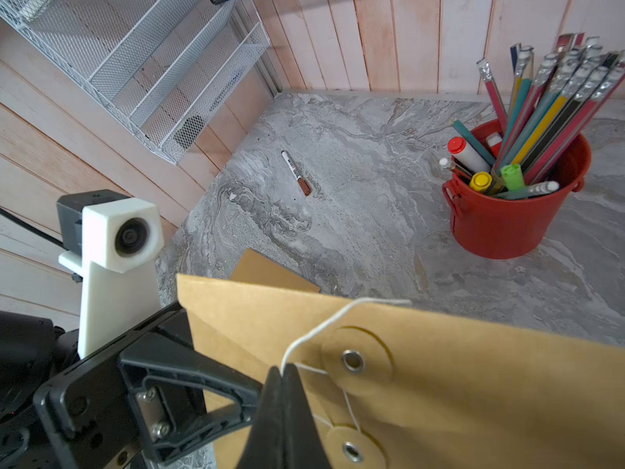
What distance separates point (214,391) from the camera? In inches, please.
5 in
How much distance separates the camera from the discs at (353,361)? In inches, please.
4 in
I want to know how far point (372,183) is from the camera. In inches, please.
18 in
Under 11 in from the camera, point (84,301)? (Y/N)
Y
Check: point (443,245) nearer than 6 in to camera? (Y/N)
N
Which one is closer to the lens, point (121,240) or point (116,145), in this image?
point (121,240)
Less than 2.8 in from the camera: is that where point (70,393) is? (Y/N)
N
